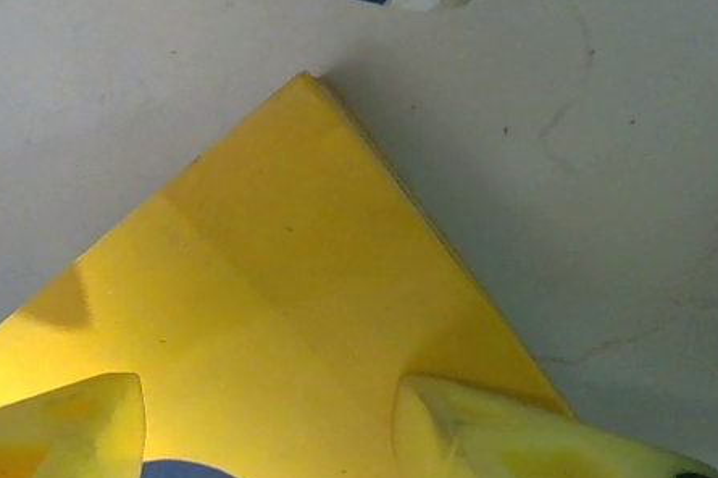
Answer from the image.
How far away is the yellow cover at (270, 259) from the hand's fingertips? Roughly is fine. about 2cm
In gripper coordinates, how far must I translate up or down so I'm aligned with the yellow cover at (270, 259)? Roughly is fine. up by 2cm
